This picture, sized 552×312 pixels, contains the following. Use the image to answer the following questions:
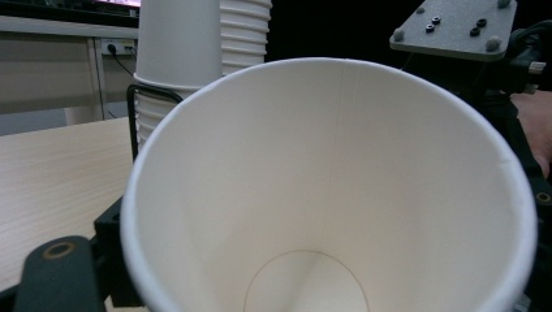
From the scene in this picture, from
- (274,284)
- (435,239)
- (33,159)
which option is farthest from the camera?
(33,159)

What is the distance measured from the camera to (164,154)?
78mm

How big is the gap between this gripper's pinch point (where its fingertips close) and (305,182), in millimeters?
24

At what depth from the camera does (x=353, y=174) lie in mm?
123

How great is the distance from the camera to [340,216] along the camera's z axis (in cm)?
14.0

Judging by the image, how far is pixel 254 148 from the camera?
11.4 centimetres

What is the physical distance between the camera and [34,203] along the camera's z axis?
284 millimetres

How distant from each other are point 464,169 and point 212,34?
0.247m

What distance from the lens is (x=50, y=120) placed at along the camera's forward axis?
4.763 ft

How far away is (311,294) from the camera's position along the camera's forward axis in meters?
0.139

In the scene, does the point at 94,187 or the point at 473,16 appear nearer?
the point at 473,16

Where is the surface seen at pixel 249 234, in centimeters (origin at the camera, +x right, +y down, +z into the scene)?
(-1.2, 3.6, 13.1)

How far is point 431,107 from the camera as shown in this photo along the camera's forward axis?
84 mm

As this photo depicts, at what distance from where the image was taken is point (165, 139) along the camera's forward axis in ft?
0.258

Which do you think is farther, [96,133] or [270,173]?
[96,133]

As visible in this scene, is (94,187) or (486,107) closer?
(486,107)

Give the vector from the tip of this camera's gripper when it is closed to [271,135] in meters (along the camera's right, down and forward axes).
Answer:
(-0.011, -0.016, 0.002)

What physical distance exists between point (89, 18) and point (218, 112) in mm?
1307

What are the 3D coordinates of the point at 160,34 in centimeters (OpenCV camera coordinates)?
(-10.1, -10.7, 24.6)

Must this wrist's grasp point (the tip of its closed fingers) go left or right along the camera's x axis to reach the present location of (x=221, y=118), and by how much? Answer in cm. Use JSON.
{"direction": "left", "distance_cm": 2.8}

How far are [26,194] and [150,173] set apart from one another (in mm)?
324

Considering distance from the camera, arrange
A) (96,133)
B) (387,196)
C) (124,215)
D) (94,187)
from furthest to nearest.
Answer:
(96,133), (94,187), (387,196), (124,215)

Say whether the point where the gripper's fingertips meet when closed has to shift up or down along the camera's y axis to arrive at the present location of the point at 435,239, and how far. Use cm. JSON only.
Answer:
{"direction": "down", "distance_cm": 1.8}

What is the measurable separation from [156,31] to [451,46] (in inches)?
8.89

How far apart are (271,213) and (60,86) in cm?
172.2

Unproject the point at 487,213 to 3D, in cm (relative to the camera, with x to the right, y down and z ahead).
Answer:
(5.0, 1.4, 6.6)

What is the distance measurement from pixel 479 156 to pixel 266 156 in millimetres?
74
